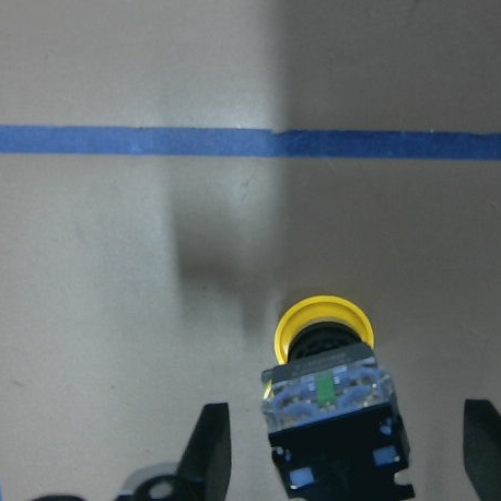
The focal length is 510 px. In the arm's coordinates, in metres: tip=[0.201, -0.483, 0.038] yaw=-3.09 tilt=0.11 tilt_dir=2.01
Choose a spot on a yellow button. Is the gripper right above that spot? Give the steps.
Yellow button: at (324, 392)
Going straight down, the gripper lands at: (344, 422)
Error right in the picture: about -0.007 m
Error up in the picture: about 0.019 m
Picture right, in the arm's axes = (cos(yaw), sin(yaw)) = (cos(-3.09), sin(-3.09)) = (-0.999, -0.052)
Picture up, in the arm's axes = (-sin(yaw), cos(yaw)) = (0.052, -0.999)
Move = error right * picture right + error up * picture up = -0.007 * (-0.999, -0.052) + 0.019 * (0.052, -0.999) = (0.008, -0.019) m
Target = tip + move = (0.201, -0.483) + (0.008, -0.019) = (0.209, -0.502) m
Distance to move = sqrt(0.008^2 + (-0.019)^2) = 0.021 m
Lined up (within 0.02 m)? 0.021 >= 0.02, so no
